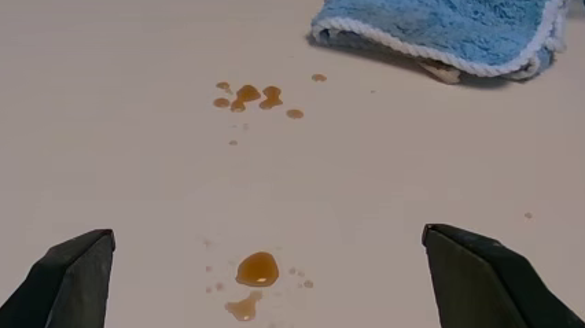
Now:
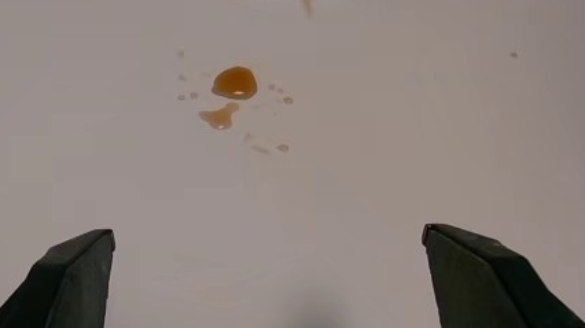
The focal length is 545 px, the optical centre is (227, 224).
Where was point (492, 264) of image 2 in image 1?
on the gripper
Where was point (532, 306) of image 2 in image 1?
on the gripper
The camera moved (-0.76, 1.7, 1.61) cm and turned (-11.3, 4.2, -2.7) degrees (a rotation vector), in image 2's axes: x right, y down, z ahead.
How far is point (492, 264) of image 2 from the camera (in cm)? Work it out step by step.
In image 1: it moves with the camera, so can't triangulate
Depth ~ 9.8 cm
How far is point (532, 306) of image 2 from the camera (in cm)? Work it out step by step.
In image 1: it moves with the camera, so can't triangulate
Depth ~ 8.7 cm
